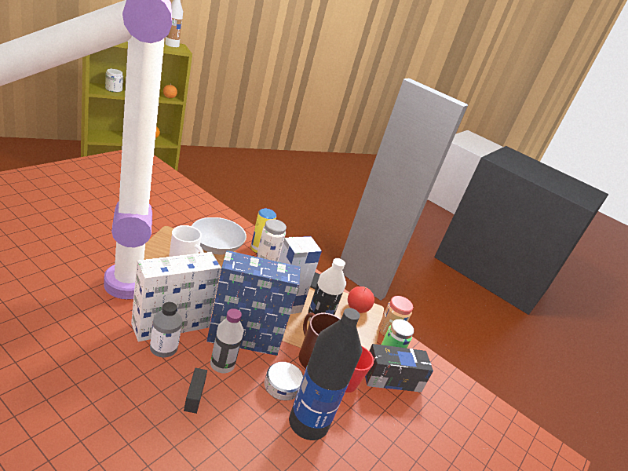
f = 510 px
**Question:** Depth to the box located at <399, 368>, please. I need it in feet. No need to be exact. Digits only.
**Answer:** 4

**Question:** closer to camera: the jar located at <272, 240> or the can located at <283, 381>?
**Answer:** can

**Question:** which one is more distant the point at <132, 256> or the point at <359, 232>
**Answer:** point at <359, 232>

